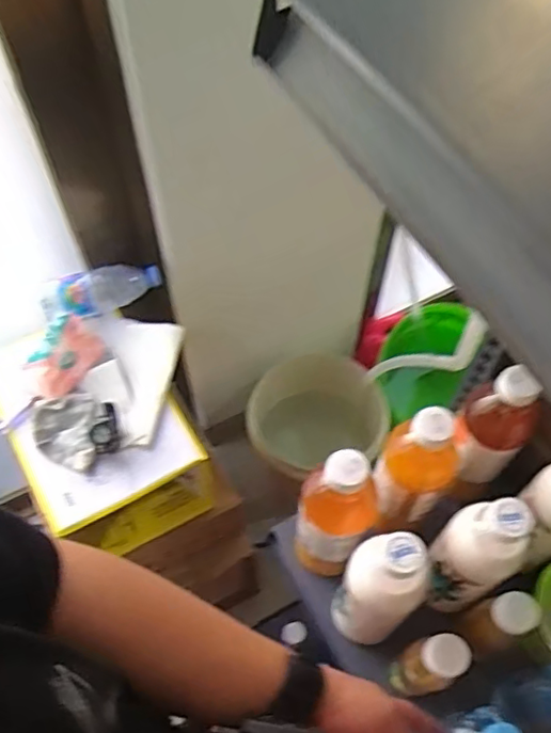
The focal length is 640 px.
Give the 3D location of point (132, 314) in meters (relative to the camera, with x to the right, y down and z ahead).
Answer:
(-0.251, -0.086, 1.172)

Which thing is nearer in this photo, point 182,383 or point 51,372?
point 51,372

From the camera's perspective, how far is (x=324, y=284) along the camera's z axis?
144.7 centimetres

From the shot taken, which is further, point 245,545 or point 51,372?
point 245,545

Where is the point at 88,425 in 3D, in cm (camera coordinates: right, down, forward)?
(-29.2, 9.5, 100.9)

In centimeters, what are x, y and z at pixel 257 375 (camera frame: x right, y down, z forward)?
(-4.3, 2.7, 158.2)

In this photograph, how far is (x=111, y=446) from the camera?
3.281 ft

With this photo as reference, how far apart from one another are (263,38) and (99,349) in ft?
2.812

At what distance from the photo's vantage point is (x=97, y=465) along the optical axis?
3.252ft

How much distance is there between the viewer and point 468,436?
0.744 m

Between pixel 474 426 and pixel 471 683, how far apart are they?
33.6 centimetres

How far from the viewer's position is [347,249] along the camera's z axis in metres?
1.393

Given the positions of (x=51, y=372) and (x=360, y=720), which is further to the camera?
(x=51, y=372)

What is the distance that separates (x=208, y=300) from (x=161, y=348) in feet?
1.032

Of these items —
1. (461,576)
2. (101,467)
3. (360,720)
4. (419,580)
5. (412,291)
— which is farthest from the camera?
(412,291)

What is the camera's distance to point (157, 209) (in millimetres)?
1241

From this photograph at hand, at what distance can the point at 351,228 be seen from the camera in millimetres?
1356

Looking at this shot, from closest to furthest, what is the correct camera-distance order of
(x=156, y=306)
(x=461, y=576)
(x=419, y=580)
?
(x=419, y=580), (x=461, y=576), (x=156, y=306)

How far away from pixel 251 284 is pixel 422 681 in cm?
95.5

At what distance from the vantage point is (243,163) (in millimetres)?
1198

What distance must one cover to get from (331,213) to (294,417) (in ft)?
1.774

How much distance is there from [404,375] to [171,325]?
90.1 centimetres

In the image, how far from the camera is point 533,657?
73.5 cm
